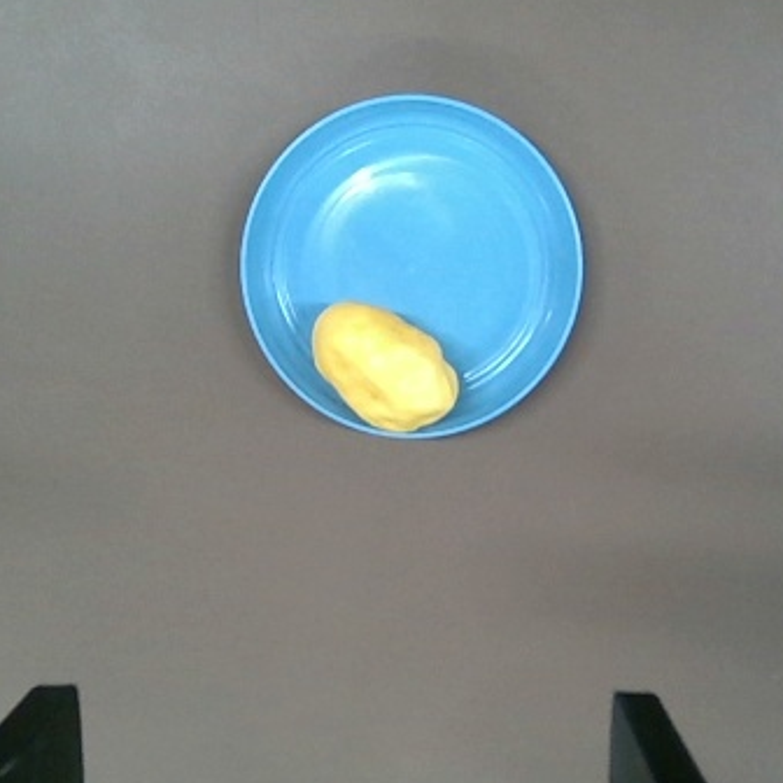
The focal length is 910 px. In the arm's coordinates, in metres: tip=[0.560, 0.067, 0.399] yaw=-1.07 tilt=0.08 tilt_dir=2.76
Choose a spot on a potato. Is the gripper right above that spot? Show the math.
Potato: pixel (381, 369)
Where the gripper would land: (426, 387)
Error right in the image: about -0.025 m
Error up in the image: about 0.011 m
Image right, in the arm's axes = (cos(yaw), sin(yaw)) = (cos(-1.07), sin(-1.07)) = (0.480, -0.877)
Image up, in the arm's axes = (-sin(yaw), cos(yaw)) = (0.877, 0.480)
Move = error right * image right + error up * image up = -0.025 * (0.480, -0.877) + 0.011 * (0.877, 0.480) = (-0.002, 0.027) m
Goal = tip + move = (0.560, 0.067) + (-0.002, 0.027) = (0.558, 0.094) m
Distance to move = sqrt((-0.002)^2 + 0.027^2) = 0.027 m
Lined up (within 0.02 m)? 0.027 >= 0.02, so no
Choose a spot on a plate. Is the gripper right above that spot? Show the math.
Plate: pixel (455, 217)
Where the gripper would land: (426, 387)
Error right in the image: about 0.016 m
Error up in the image: about 0.095 m
Image right, in the arm's axes = (cos(yaw), sin(yaw)) = (cos(-1.07), sin(-1.07)) = (0.480, -0.877)
Image up, in the arm's axes = (-sin(yaw), cos(yaw)) = (0.877, 0.480)
Move = error right * image right + error up * image up = 0.016 * (0.480, -0.877) + 0.095 * (0.877, 0.480) = (0.091, 0.032) m
Goal = tip + move = (0.560, 0.067) + (0.091, 0.032) = (0.651, 0.099) m
Distance to move = sqrt(0.091^2 + 0.032^2) = 0.096 m
Lined up (within 0.02 m)? 0.096 >= 0.02, so no
